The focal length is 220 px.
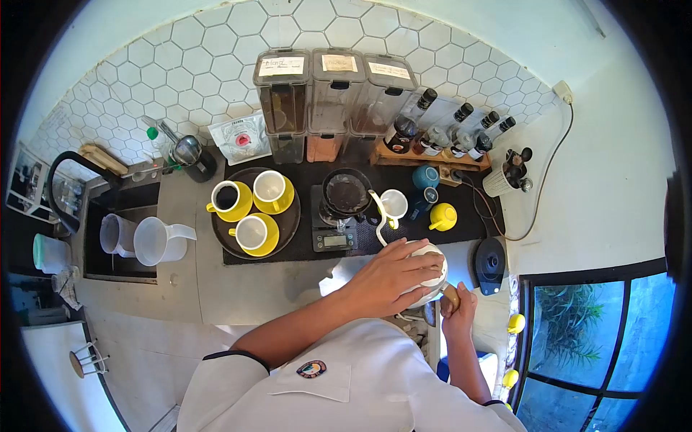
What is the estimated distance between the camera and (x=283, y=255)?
61.0 centimetres

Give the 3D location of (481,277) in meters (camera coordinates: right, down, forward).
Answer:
(0.523, 0.192, 0.709)

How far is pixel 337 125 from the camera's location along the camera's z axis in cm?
51.0

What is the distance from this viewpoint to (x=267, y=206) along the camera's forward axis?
606 millimetres

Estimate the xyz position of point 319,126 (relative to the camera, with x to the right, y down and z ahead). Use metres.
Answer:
(-0.059, -0.246, 0.502)

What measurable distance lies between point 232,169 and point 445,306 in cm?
69.5

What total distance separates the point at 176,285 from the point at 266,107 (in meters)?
0.57

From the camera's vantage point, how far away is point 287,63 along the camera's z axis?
0.32 m

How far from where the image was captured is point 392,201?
26.49 inches

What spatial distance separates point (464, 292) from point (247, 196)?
59.5 cm

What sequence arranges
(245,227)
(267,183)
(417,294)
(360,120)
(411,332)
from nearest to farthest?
(417,294) → (360,120) → (245,227) → (267,183) → (411,332)

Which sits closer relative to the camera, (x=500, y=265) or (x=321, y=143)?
(x=321, y=143)

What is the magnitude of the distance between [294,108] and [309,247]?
0.37 meters

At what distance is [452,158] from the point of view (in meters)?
0.70

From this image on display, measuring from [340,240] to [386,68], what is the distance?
0.53m

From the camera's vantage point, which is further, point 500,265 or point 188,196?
point 500,265

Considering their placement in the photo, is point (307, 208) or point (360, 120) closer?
point (360, 120)

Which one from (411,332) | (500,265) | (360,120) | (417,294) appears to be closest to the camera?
(417,294)

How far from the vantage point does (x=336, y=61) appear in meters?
0.34

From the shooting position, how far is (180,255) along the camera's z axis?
21.06 inches

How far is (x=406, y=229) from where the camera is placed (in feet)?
2.26

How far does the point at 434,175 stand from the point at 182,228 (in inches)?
31.37

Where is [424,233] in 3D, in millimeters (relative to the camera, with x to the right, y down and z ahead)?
(268, 22, 702)
